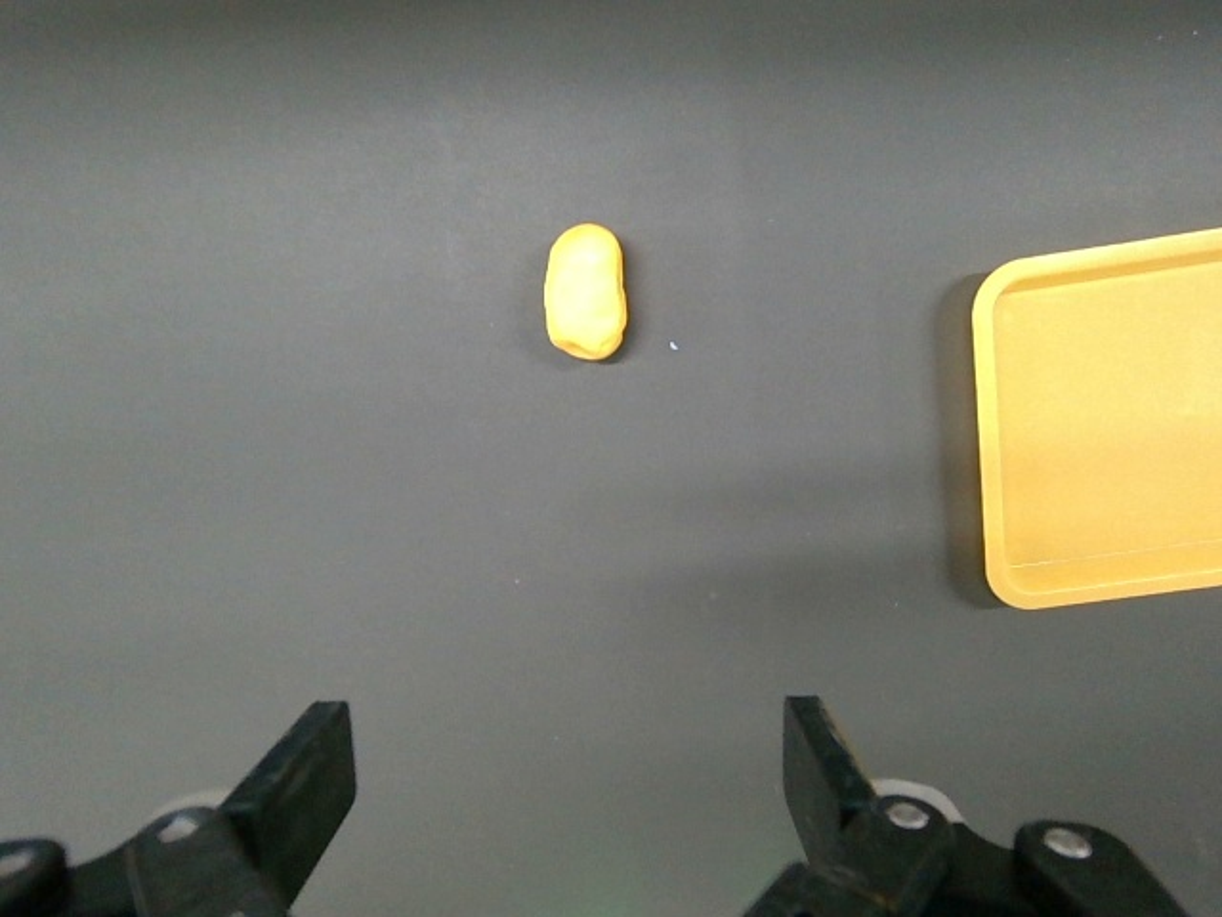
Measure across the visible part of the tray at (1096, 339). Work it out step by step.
Actual size ≈ 25.7 cm
Opposite edges: (1095, 249), (1113, 596)
Size in pixels = √((1113 - 1095)² + (596 - 249)²) = 347 px
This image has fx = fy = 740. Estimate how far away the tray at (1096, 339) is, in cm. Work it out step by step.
Depth = focal length × actual size / size in pixels = 740 × 25.7 / 347 = 54.8 cm
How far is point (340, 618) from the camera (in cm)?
61.1
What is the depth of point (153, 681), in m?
0.628
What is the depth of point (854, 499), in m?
0.578
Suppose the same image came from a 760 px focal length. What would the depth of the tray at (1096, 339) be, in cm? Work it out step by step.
Depth = focal length × actual size / size in pixels = 760 × 25.7 / 347 = 56.3 cm
